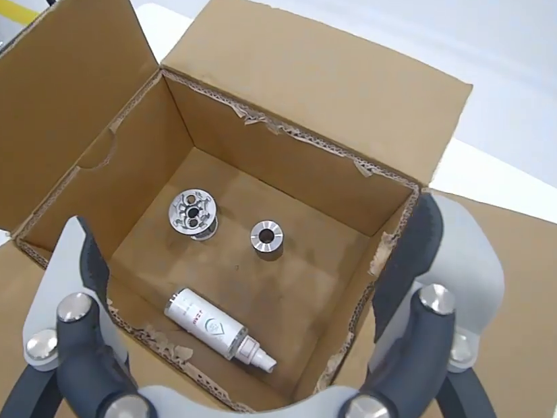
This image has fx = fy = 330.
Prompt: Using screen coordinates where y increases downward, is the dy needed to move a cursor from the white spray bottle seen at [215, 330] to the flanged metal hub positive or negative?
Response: Negative.

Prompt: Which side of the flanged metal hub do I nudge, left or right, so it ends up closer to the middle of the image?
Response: Left.

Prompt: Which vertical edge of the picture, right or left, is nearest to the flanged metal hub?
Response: Left.

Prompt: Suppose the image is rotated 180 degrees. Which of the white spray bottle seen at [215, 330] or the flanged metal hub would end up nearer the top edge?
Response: The white spray bottle.

